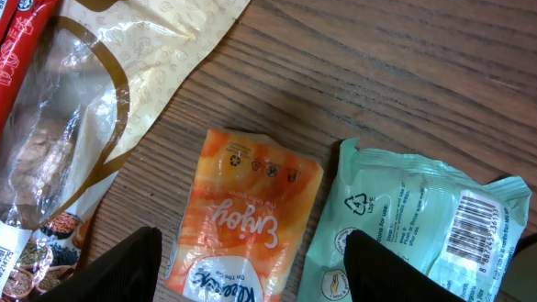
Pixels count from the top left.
Prompt: Before grasping, the arm should get the barcode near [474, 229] into the image centre. Should the camera yaw right or left?
Response: right

Prompt: Relative to the barcode, is steering to the right a move toward or away from it?
Response: toward

Prompt: Suppose you trimmed away the left half of the picture. Would most of the teal packet near [447, 220] remain?
Response: yes

